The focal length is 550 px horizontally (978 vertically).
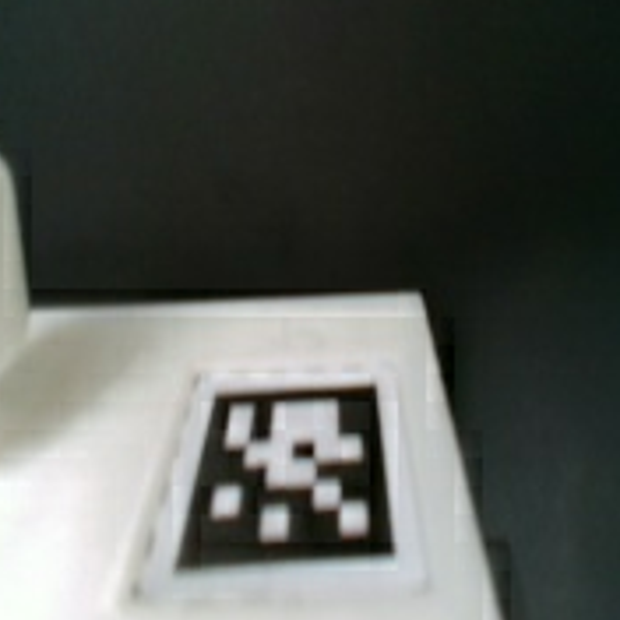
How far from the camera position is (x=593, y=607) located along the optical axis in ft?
0.337

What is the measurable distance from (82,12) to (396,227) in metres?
0.054

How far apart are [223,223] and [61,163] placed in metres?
0.027

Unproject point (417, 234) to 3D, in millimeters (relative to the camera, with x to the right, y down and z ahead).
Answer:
(18, -7, 93)

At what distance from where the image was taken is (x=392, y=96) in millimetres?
90

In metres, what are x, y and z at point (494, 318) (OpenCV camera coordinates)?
(0.032, 0.001, 0.095)

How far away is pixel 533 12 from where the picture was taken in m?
0.086

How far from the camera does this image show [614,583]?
102 millimetres

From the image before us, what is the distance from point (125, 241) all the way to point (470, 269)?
2.32 inches

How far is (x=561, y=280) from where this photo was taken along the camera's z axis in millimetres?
93

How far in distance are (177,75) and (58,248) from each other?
0.027 meters

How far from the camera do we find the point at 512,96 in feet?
0.290

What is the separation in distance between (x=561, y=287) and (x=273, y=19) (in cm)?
5.5

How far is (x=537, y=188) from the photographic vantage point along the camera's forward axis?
3.56 inches

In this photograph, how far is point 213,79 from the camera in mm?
91

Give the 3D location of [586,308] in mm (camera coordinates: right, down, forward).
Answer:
(48, 0, 93)

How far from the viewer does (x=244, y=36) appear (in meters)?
0.090

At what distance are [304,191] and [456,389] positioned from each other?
0.033 m
